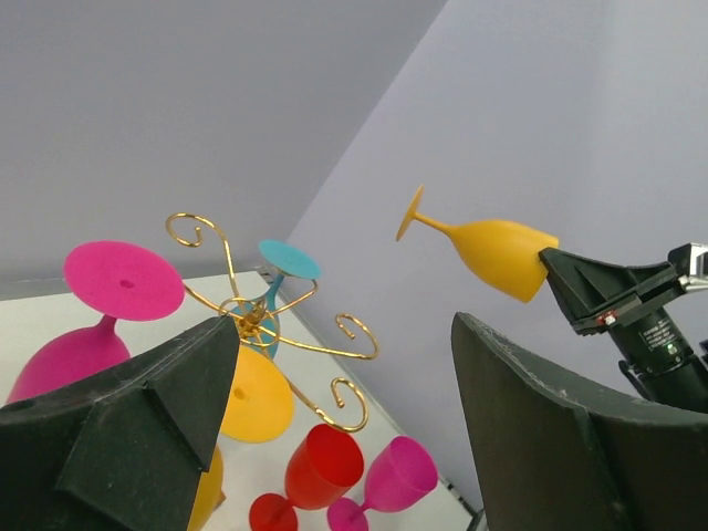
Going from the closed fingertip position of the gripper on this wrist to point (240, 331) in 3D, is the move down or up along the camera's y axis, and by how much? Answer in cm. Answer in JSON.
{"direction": "down", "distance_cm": 3.6}

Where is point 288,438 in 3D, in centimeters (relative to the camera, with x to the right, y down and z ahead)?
(-11.7, 27.9, 71.5)

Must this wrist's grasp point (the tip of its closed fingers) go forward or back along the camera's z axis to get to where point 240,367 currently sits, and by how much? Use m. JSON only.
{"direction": "forward", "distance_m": 0.143}

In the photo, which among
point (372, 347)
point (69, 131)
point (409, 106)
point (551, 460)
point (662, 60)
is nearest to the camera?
point (551, 460)

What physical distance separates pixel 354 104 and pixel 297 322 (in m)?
0.487

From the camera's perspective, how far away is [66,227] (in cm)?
63.5

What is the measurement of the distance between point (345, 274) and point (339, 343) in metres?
0.164

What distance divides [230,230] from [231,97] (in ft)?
1.014

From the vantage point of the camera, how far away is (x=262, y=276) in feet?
3.509

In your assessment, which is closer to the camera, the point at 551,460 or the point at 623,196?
the point at 551,460

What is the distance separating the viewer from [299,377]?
2.761ft

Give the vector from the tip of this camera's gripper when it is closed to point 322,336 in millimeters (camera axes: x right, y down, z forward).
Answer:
(-83, 145, 893)

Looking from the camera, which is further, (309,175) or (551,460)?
(309,175)

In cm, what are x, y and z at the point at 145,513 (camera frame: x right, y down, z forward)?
(-4.2, 4.9, 8.5)

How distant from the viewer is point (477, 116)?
2.745 ft

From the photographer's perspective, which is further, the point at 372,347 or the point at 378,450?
the point at 372,347

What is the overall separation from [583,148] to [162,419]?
0.831 metres

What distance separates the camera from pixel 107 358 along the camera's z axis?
31.4cm

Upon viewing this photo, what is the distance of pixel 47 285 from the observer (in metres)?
0.670

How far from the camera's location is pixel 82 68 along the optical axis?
0.497 metres

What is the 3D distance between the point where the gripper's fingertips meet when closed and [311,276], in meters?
0.322

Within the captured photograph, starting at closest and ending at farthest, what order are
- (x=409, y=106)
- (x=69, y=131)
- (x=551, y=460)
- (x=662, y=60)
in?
(x=551, y=460) → (x=69, y=131) → (x=662, y=60) → (x=409, y=106)

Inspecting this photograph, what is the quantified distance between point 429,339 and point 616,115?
0.532 m

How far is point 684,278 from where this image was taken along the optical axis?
0.420 metres

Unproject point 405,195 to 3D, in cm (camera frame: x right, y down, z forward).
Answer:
(9.9, -15.8, 91.9)

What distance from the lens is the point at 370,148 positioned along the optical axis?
953mm

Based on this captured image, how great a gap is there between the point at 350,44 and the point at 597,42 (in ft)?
1.397
